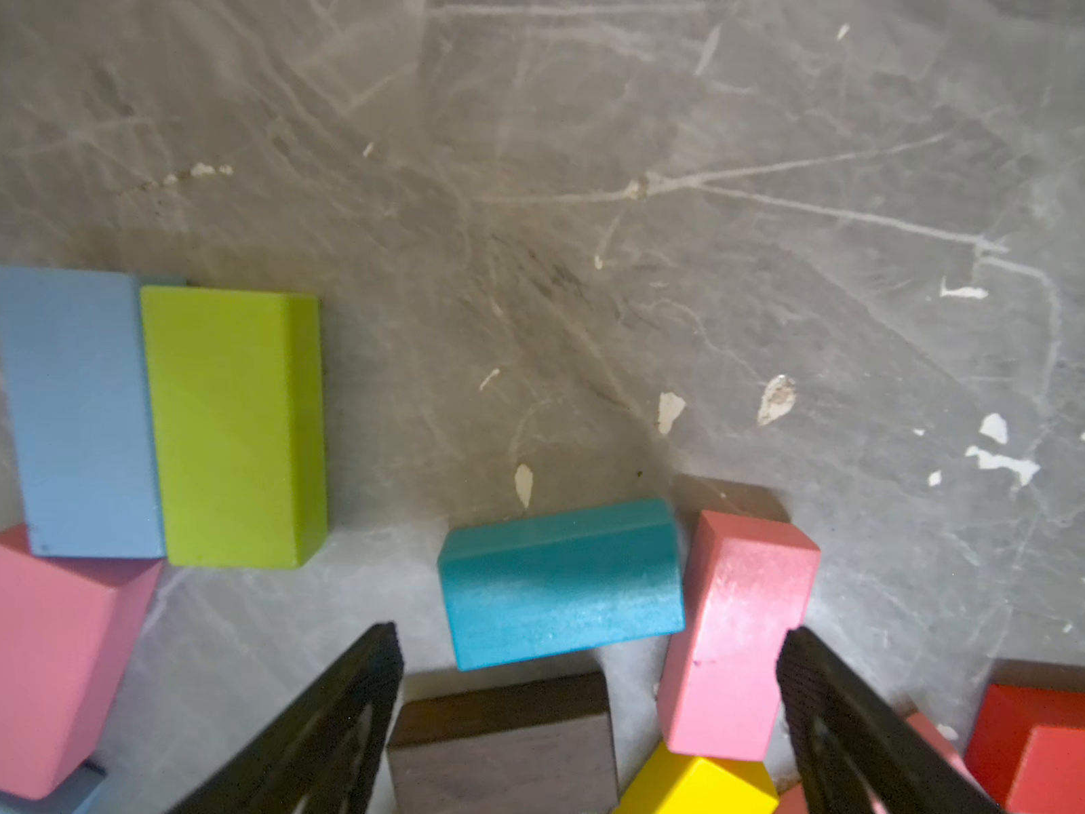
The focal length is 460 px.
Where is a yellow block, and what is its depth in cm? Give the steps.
Location: (679, 784)
Endpoints: (635, 778), (770, 778)
Apparent size = 770 - 635 = 135 px
Physical size ≈ 4.0 cm
Distance = focal length × physical size / apparent size = 460 × 4.0 / 135 = 13.6 cm
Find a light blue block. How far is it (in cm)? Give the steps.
Location: (557, 583)
Endpoints: (445, 602), (679, 563)
Apparent size = √((679 - 445)² + (602 - 563)²) = 237 px
Physical size ≈ 5.9 cm
Distance = focal length × physical size / apparent size = 460 × 5.9 / 237 = 11.5 cm
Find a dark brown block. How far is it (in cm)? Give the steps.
Location: (507, 750)
Endpoints: (391, 771), (612, 739)
Apparent size = √((612 - 391)² + (771 - 739)²) = 223 px
Physical size ≈ 5.9 cm
Distance = focal length × physical size / apparent size = 460 × 5.9 / 223 = 12.2 cm
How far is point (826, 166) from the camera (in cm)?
11.6
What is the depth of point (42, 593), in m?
0.104
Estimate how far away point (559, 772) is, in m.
0.124
